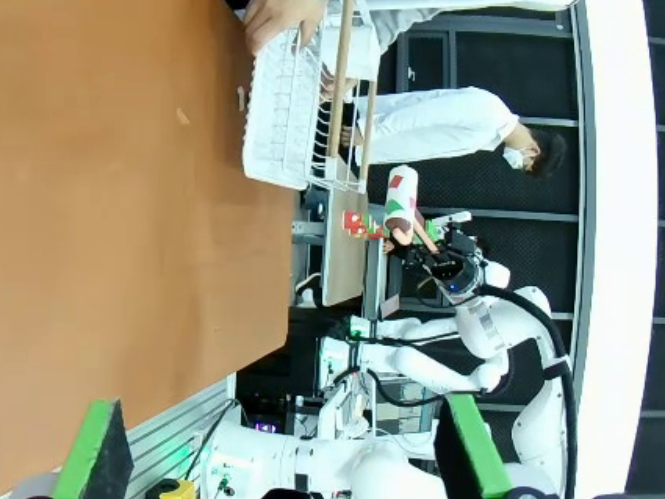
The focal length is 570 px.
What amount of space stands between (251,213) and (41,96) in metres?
0.586

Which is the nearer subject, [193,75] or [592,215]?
[193,75]

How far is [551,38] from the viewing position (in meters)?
3.175

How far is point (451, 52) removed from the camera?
3.257 m

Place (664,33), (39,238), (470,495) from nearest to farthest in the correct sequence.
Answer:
(470,495) < (39,238) < (664,33)

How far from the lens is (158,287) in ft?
2.134

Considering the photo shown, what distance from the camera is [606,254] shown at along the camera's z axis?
116.05 inches

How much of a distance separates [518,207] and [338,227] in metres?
1.579

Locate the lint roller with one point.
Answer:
(402, 191)

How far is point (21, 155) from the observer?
1.302ft

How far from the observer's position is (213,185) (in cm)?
80.7

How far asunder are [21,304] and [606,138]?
3.201 meters

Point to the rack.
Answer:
[285, 122]

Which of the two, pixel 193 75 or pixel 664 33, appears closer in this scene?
pixel 193 75

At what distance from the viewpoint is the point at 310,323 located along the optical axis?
203.3 cm

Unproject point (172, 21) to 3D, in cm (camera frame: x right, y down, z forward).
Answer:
(-19.2, -28.3, 64.0)

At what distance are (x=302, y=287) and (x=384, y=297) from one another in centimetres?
89.0

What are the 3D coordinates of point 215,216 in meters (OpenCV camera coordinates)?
(-0.172, -0.049, 0.821)

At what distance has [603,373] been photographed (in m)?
2.942
